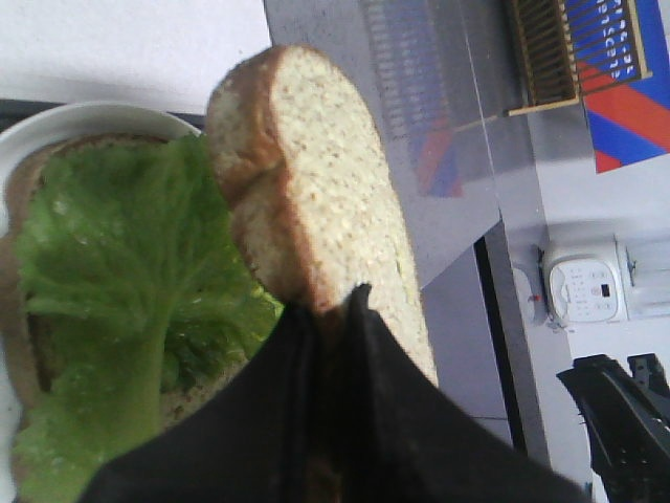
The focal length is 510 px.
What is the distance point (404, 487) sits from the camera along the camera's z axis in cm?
6.1

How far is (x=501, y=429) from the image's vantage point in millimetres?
965

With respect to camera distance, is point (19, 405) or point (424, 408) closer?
point (424, 408)

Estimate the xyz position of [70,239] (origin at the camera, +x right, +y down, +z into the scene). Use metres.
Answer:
(-0.092, 0.004, 0.178)

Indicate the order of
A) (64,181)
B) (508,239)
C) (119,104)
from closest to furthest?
(64,181), (119,104), (508,239)

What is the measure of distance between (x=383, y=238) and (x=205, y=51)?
7.52 inches

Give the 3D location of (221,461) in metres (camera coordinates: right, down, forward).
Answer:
(-0.013, 0.027, 0.060)

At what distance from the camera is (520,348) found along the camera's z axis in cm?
93.6

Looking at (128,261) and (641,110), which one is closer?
(128,261)

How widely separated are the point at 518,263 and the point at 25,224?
0.935 metres

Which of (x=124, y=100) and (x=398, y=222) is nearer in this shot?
(x=398, y=222)

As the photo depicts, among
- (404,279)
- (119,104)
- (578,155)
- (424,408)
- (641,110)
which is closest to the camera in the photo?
(424,408)

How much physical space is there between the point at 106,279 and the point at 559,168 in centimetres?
138.2

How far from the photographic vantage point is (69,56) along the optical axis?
21.3 cm

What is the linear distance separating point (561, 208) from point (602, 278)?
1.090 ft

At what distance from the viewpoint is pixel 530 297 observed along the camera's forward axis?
1.027 metres

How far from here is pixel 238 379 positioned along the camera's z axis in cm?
8.6

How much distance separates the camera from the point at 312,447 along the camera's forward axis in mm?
107

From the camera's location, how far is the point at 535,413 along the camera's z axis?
94.2 centimetres

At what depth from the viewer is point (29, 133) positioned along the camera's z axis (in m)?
0.181

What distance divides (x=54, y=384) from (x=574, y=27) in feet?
3.995

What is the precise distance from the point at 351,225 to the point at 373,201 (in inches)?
0.82

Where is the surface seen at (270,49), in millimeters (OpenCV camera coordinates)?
(-16, -44, 127)
